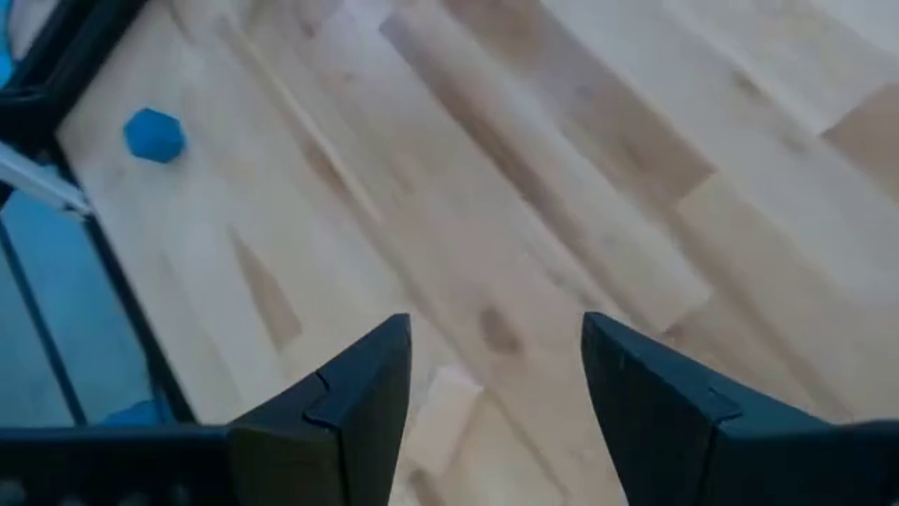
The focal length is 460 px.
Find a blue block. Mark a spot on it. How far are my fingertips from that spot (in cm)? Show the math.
Where the fingertips would meet: pixel (503, 331), depth ≈ 10.9 cm
Blue block: pixel (155, 137), depth ≈ 37.4 cm
Forward = object depth − fingertip depth = 37.4 − 10.9 = 26.5 cm
Right of the fingertips ≈ -26.2 cm
Down from the fingertips ≈ -11.5 cm
Straight-line distance = √(forward² + right² + down²) = √(26.5² + (-26.2)² + (-11.5)²) = 39.0 cm
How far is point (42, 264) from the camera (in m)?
0.467
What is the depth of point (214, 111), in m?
0.386
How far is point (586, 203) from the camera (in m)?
0.267
